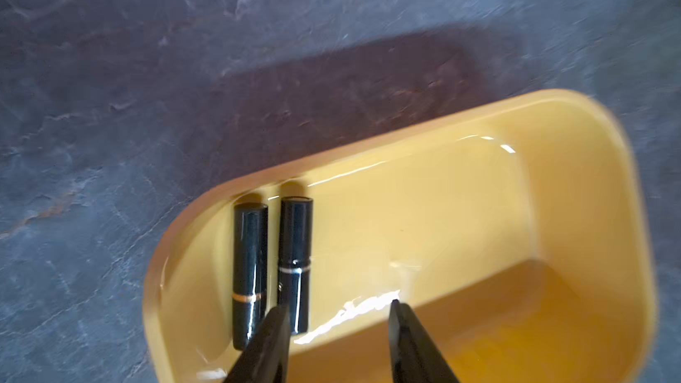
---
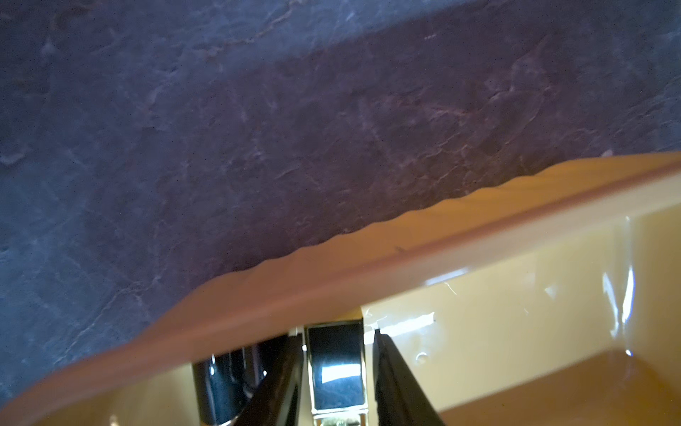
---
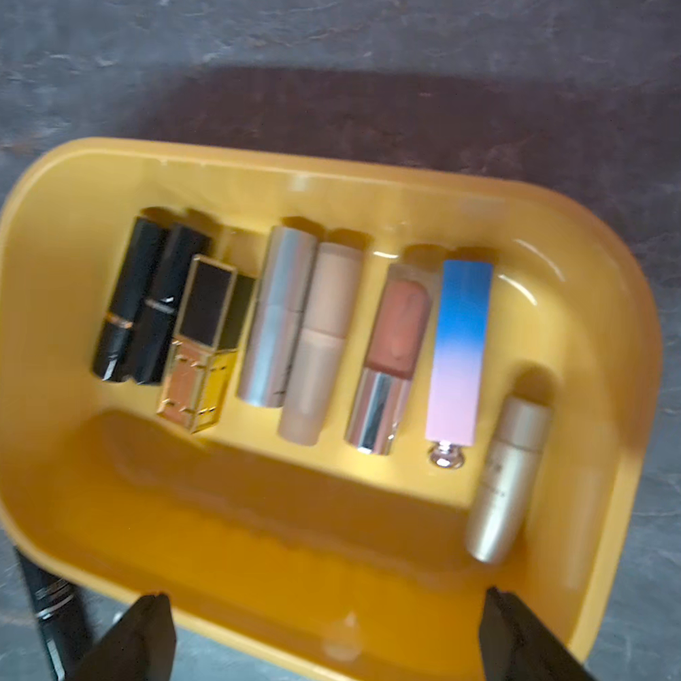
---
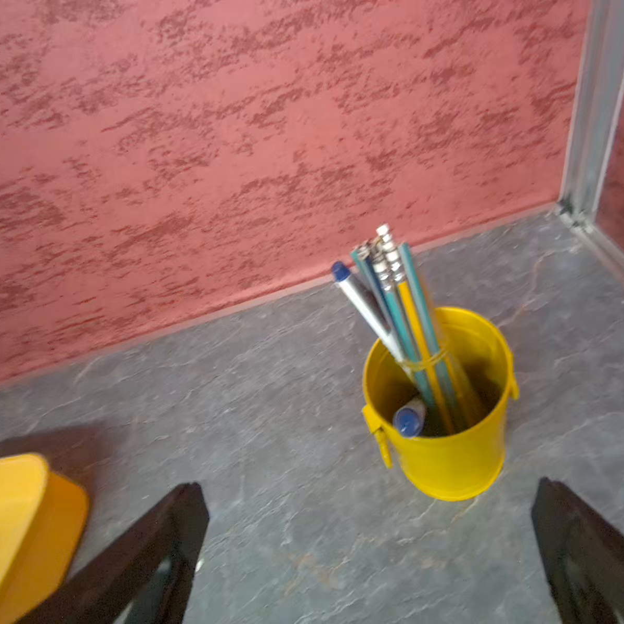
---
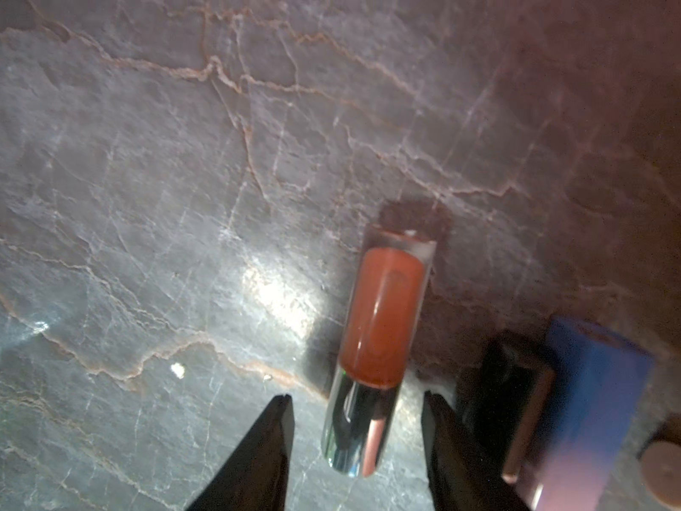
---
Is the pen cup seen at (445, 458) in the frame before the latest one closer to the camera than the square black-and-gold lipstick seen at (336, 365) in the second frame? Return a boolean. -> False
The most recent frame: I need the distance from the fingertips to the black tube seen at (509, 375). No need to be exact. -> 2 inches.
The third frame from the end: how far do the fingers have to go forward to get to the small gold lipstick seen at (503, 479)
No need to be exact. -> 3 inches.
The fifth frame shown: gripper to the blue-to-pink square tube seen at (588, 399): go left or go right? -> Right.
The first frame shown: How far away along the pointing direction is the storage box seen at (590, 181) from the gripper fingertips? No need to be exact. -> 3 inches.
